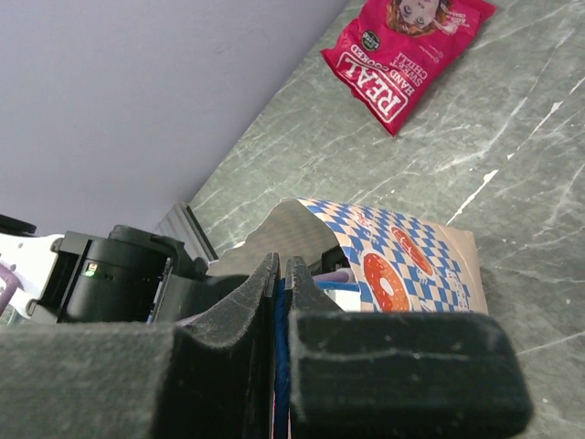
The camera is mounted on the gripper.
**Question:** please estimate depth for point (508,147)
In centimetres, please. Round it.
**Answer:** 48 centimetres

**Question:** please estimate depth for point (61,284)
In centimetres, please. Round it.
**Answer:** 26 centimetres

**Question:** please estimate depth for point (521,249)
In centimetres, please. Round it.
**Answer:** 43 centimetres

